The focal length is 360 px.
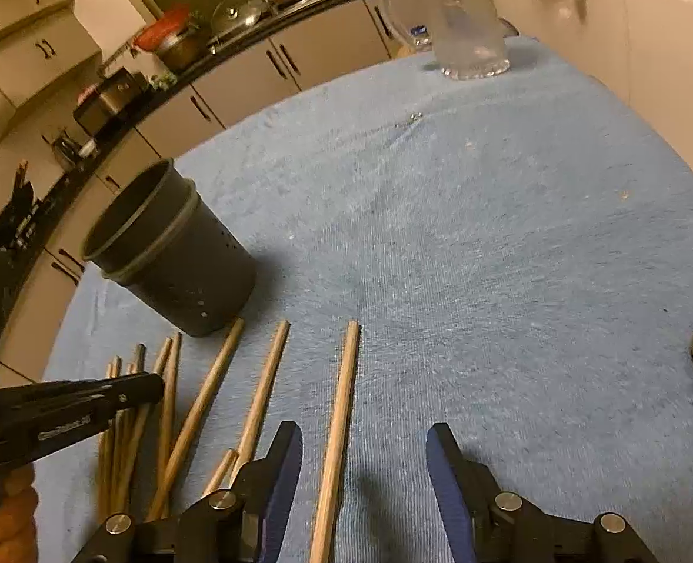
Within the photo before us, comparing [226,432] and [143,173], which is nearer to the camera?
[226,432]

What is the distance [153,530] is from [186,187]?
179 mm

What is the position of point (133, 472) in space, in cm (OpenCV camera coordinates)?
(-15.0, 12.3, 19.1)

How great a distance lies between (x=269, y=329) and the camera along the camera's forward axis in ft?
0.70

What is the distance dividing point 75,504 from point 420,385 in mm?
302

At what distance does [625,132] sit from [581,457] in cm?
24.0

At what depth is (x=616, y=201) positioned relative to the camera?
16.7cm

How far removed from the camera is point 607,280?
0.14 meters

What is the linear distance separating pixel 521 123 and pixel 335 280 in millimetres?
193

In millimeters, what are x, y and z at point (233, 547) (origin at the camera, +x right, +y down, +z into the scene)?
(-25, 56, 59)

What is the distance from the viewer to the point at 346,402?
6.31 inches

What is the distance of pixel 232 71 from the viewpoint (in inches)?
47.13

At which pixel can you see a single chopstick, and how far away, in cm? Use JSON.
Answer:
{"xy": [340, 432], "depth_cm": 15.1}

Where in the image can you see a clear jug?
[452,20]

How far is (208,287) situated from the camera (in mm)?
214

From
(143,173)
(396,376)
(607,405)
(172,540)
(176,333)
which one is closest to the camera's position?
(172,540)

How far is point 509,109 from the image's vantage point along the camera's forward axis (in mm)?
260

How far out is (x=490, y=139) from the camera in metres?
0.24

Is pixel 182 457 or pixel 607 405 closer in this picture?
pixel 607 405
